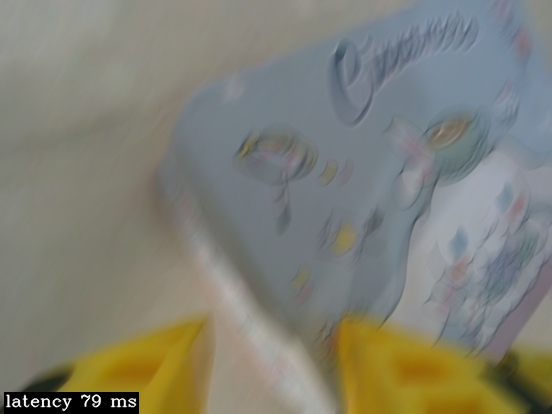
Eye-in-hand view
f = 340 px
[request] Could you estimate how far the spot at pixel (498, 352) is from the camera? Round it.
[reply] Depth: 12 cm.
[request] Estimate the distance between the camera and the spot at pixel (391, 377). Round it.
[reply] Close to 6 cm.
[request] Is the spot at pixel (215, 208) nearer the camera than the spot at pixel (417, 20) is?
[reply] yep
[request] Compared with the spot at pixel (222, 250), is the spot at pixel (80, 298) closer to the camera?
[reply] nope
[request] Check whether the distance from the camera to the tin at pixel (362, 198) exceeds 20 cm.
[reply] nope
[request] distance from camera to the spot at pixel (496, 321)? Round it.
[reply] I'd say 12 cm.
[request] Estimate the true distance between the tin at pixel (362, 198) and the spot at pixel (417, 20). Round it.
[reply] I'd say 8 cm.
